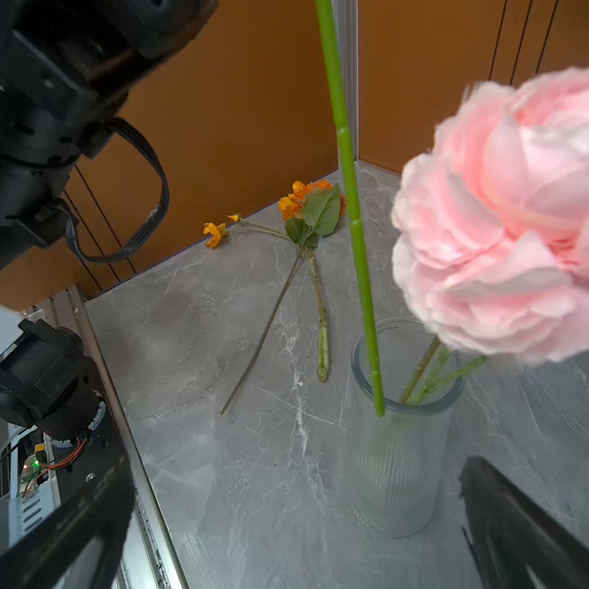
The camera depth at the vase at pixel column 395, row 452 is 21.4 cm.
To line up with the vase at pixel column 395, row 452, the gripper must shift right.
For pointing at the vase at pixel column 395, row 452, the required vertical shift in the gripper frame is down.
